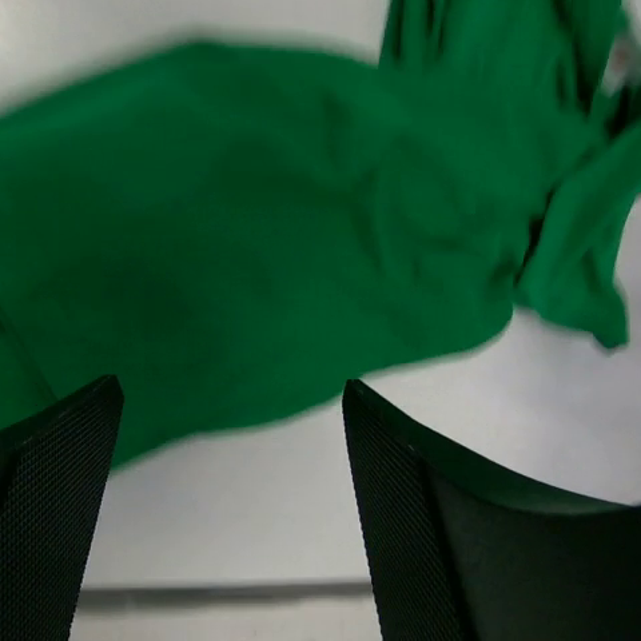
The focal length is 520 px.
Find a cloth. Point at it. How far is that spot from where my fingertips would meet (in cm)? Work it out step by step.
Where the fingertips would meet: pixel (228, 386), depth ≈ 14.9 cm
Cloth: pixel (223, 241), depth ≈ 23.4 cm
Forward = object depth - fingertip depth = 23.4 - 14.9 = 8.5 cm
Right of the fingertips ≈ -0.5 cm
Down from the fingertips ≈ -5.5 cm
Straight-line distance = √(forward² + right² + down²) = √(8.5² + (-0.5)² + (-5.5)²) = 10.1 cm
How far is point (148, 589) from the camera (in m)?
0.292
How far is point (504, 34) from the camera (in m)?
0.262
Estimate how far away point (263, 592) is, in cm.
33.4
